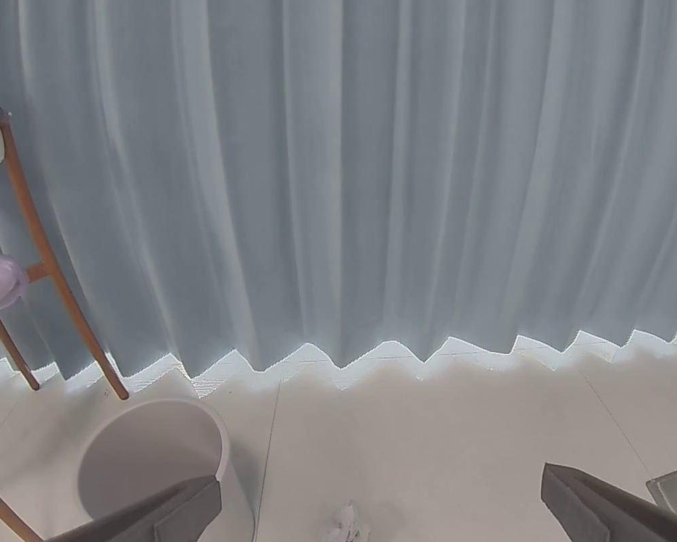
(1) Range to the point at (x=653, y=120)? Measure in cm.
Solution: 51.6 cm
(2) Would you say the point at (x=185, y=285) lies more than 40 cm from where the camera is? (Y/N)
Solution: Y
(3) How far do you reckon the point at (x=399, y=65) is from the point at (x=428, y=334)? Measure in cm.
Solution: 55.7 cm
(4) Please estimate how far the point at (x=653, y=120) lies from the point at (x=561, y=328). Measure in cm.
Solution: 53.0 cm
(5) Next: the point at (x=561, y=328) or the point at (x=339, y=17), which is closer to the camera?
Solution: The point at (x=339, y=17)
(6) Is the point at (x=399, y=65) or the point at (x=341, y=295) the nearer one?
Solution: The point at (x=399, y=65)
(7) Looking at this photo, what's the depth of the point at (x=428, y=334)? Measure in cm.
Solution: 77.3 cm
